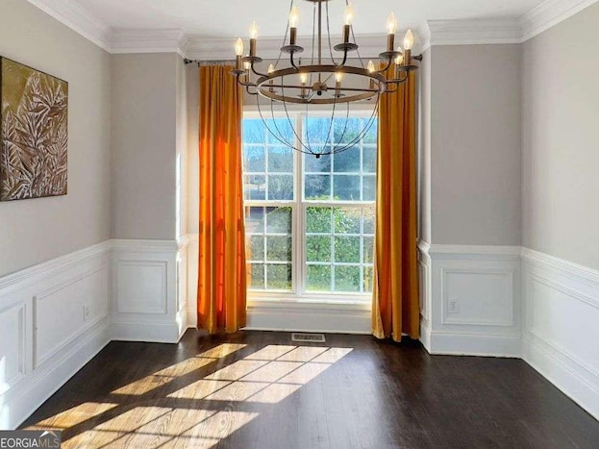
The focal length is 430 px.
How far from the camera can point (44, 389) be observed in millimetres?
2812

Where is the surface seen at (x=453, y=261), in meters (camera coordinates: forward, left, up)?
(3.59, -1.28, -0.30)

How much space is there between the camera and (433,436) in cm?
244

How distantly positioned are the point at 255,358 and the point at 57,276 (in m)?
1.58

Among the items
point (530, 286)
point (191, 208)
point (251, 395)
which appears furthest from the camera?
point (191, 208)

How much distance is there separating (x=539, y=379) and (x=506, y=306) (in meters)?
0.61

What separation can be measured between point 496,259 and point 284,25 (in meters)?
2.60

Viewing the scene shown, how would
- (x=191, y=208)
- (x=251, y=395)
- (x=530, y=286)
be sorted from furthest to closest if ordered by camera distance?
(x=191, y=208) > (x=530, y=286) > (x=251, y=395)

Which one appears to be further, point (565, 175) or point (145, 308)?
point (145, 308)

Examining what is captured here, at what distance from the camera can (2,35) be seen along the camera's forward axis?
94.5 inches

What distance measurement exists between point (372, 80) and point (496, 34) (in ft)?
6.52

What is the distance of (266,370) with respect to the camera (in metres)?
3.25

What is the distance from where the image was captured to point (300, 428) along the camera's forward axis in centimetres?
250

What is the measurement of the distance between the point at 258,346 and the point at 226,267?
0.76m

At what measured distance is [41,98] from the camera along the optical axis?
2.72 meters

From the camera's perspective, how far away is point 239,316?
4.06 meters

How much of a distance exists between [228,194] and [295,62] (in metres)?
1.37

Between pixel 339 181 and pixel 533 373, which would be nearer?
pixel 533 373

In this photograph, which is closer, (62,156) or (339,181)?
(62,156)

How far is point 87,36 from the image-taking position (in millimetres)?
3341

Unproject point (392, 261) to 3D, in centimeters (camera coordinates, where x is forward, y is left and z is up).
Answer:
(381, -82, -33)

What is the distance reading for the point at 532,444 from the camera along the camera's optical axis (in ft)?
7.80

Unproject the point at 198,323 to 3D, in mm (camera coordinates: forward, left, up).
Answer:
(4030, 940, -921)
